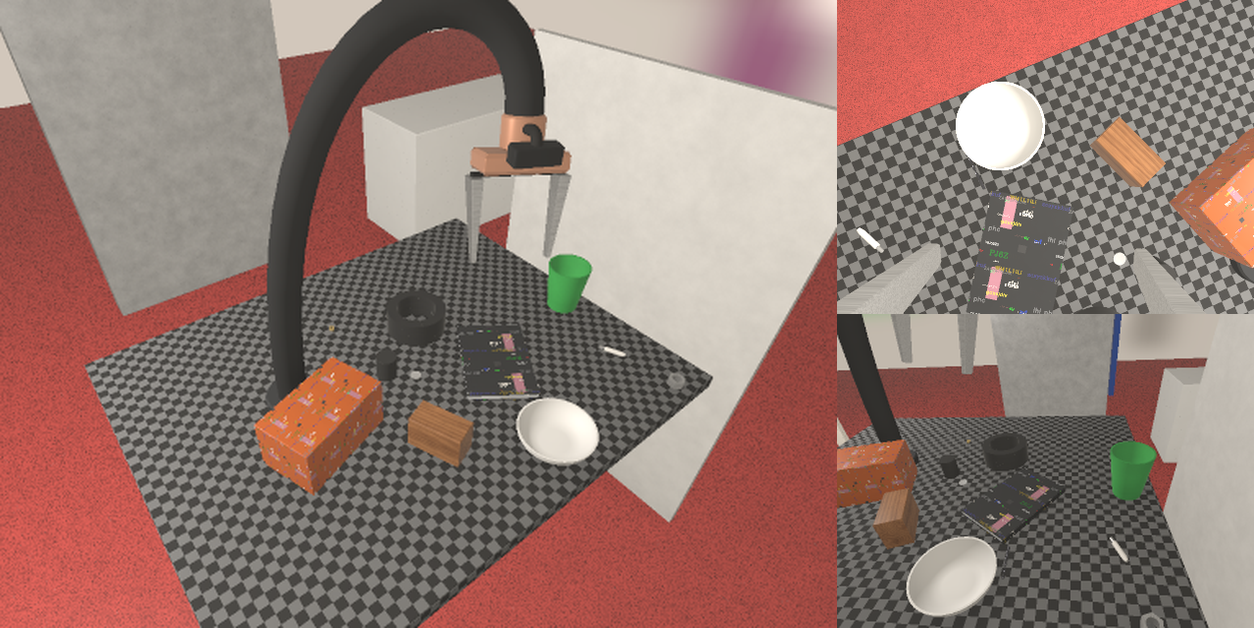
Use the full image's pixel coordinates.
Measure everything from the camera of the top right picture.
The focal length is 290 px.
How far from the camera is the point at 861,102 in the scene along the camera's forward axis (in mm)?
1193

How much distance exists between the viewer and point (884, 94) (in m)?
1.195

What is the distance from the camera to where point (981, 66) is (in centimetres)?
119.8

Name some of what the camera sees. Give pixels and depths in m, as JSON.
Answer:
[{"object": "bowl", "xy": [1000, 125], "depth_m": 0.445}, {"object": "book", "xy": [1019, 259], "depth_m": 0.420}, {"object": "coin", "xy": [1119, 258], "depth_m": 0.427}, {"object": "block", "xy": [1127, 153], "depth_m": 0.381}, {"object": "plug", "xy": [869, 239], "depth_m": 0.430}]

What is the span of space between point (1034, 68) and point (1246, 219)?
14.10 inches

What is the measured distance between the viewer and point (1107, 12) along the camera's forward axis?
120.9 cm

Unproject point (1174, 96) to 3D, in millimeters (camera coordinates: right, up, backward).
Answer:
(203, 94, -449)

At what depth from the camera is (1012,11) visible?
1.215 metres

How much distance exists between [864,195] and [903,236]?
86mm

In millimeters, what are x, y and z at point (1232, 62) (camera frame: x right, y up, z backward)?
(294, 147, -452)

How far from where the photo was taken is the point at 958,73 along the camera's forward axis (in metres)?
1.197

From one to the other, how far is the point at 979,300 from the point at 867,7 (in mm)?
1295

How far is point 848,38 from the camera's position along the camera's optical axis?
1.216m

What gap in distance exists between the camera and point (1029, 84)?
454 mm
